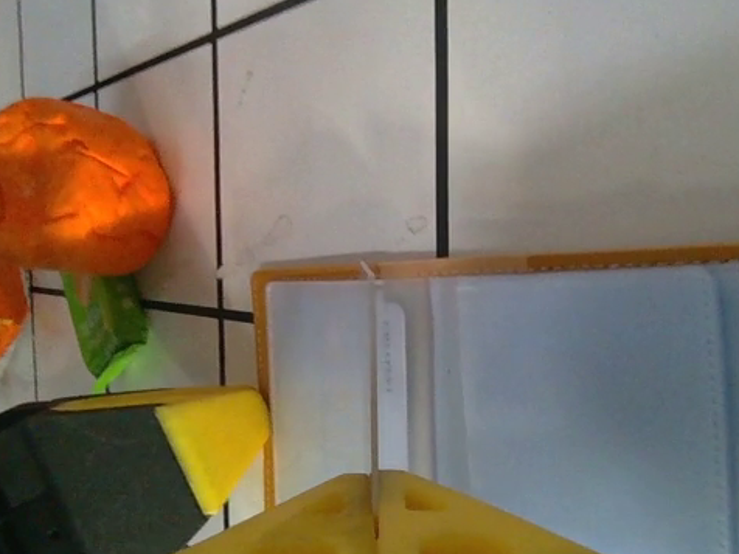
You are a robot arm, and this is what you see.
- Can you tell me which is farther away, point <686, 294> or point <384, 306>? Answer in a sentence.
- Between point <384, 306> and point <686, 294>, the one that lies farther from the camera is point <384, 306>.
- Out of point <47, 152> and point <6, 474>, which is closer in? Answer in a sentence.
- Of point <47, 152> and point <6, 474>, the one in front from the camera's view is point <6, 474>.
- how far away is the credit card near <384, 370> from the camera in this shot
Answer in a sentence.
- The credit card near <384, 370> sits 16.5 centimetres from the camera.
